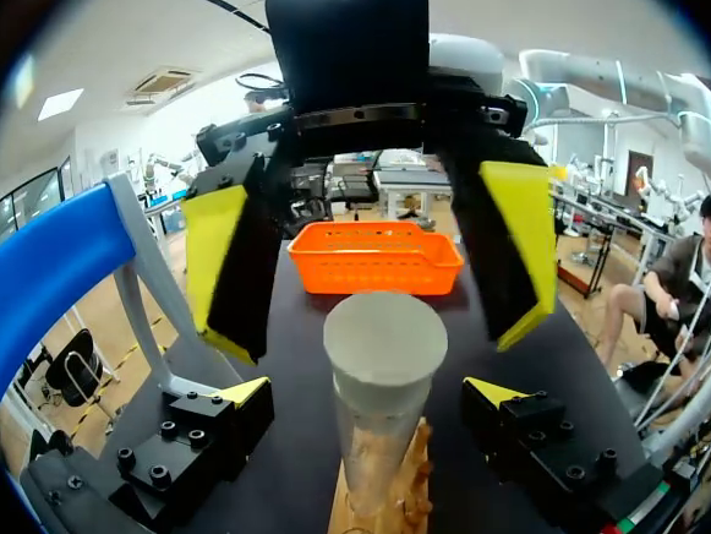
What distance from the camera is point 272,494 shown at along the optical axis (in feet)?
0.54

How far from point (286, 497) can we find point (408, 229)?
0.50 m

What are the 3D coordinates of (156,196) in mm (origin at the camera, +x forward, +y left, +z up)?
(2580, 2612, 980)

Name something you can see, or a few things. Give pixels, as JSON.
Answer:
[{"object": "pale round stopper", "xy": [386, 336]}]

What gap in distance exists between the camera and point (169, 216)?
395.1 centimetres

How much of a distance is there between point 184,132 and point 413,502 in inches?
214.50

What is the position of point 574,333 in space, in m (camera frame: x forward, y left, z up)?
(0.313, -0.371, -0.105)

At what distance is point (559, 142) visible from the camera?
3.60 metres

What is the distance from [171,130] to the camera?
3.47 m

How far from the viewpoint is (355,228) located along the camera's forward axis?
538mm

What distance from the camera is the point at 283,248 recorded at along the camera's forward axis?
2.178ft

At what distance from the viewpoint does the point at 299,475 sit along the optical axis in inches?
7.27

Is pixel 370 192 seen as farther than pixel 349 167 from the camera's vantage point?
No

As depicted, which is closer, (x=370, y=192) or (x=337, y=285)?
(x=337, y=285)

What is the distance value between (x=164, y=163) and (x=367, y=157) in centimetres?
276.0

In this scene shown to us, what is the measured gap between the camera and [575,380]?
0.23 metres

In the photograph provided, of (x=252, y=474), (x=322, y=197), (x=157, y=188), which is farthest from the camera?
(x=157, y=188)

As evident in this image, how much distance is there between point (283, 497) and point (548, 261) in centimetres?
26.8
